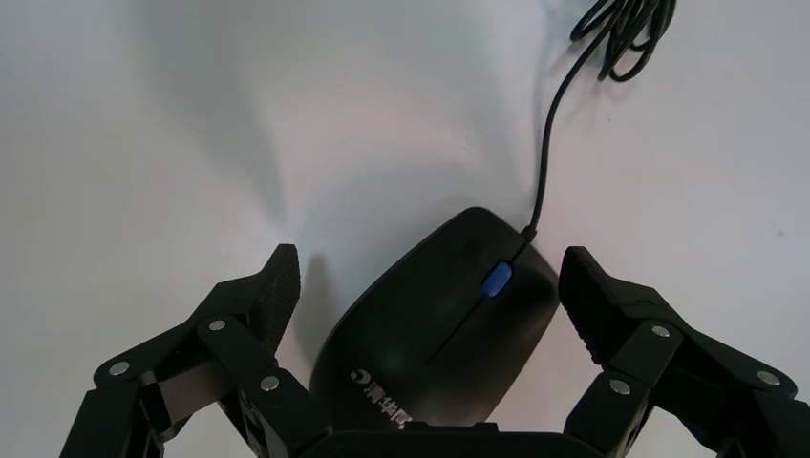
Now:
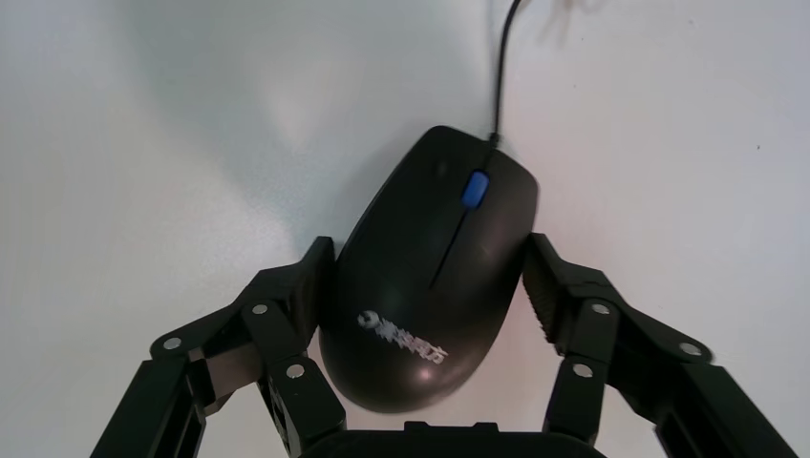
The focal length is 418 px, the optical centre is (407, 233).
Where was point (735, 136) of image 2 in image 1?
[748, 228]
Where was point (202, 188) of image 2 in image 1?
[233, 258]
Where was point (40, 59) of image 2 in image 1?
[88, 126]
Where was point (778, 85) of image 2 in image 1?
[790, 180]
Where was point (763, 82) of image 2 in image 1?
[776, 176]
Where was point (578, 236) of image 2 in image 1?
hidden
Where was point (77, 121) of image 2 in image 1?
[118, 187]
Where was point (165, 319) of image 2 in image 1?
hidden
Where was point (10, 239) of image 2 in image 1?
[46, 300]
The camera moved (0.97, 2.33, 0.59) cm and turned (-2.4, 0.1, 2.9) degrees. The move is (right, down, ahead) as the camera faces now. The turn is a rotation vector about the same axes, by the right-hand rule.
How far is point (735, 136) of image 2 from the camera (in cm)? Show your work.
Match in image 1: (748, 228)
Lens distortion: small
Without the rotation = (748, 228) rotated by (2.4, -0.1, -2.9) degrees = (746, 193)
Shift in y = 193 − 136 = 57 px
Pixels from centre = 193 − 233 = -40 px
Depth = (focal length × move down − pixels from centre × move ahead) ÷ shift = (418 × 2.33 − (-40) × 0.59) ÷ 57 = (973.94 − (-23.6)) ÷ 57 = 997.54 ÷ 57 = 17.5 cm
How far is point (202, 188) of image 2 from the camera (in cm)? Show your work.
Match in image 1: (233, 258)
Lens distortion: small
Without the rotation = (233, 258) rotated by (2.4, -0.1, -2.9) degrees = (234, 249)
Shift in y = 249 − 188 = 61 px
Pixels from centre = 249 − 233 = 16 px
Depth = (focal length × move down − pixels from centre × move ahead) ÷ shift = (418 × 2.33 − 16 × 0.59) ÷ 61 = (973.94 − 9.44) ÷ 61 = 964.5 ÷ 61 = 15.8 cm
